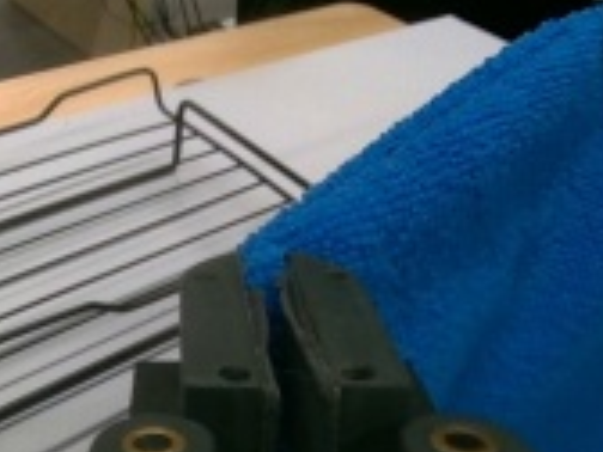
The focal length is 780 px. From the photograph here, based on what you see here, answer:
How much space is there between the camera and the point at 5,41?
6.310 feet

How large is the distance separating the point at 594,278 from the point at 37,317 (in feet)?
0.782

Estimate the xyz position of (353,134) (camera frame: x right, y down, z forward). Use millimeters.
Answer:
(31, -58, 518)

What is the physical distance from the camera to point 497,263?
0.530ft

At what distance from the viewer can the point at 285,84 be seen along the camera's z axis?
56.1 centimetres

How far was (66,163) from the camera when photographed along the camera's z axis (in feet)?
1.423

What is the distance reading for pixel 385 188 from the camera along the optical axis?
0.429ft

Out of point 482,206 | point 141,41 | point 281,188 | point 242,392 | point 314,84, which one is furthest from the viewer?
point 141,41

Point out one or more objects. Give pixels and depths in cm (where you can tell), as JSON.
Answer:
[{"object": "blue cloth", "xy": [500, 260], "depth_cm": 16.2}, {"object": "wire rack", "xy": [34, 260]}]

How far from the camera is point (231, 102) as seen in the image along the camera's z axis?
1.725 feet

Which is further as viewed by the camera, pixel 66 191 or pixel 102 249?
pixel 66 191

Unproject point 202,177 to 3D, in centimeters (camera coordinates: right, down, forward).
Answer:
(-5.8, -2.8, 44.7)

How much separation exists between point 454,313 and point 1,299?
0.818 feet

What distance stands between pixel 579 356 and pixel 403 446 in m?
0.121

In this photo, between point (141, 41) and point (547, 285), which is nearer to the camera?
point (547, 285)

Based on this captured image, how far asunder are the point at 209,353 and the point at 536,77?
11.0 centimetres

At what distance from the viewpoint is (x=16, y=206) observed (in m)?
0.393

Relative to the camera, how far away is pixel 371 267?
0.123 m
